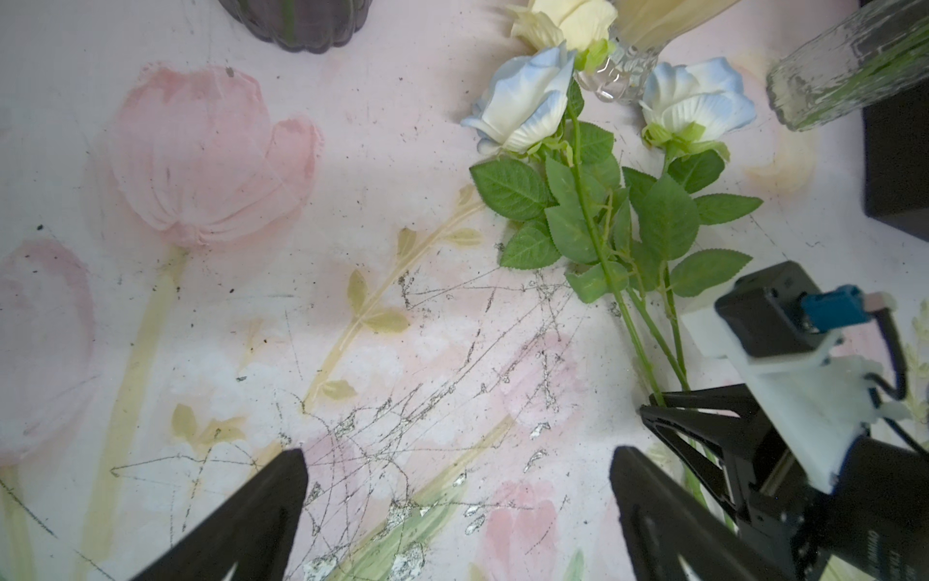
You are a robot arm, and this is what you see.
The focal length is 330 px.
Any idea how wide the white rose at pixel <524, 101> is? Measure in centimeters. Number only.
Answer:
5.3
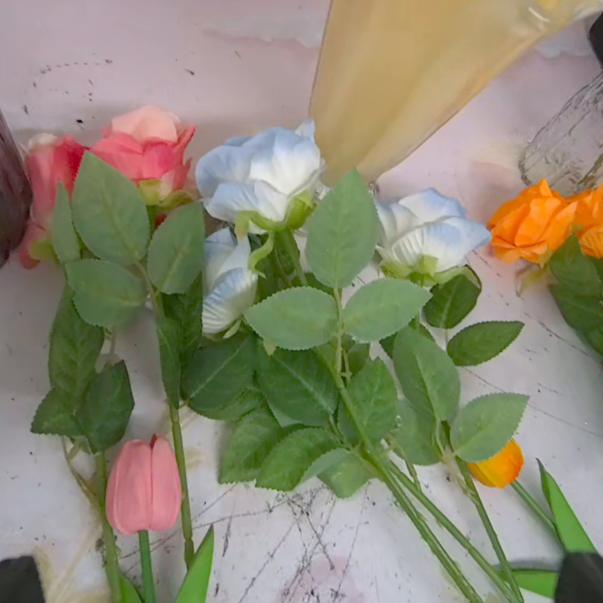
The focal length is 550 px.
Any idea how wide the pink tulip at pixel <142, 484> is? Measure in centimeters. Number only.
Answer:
3.5
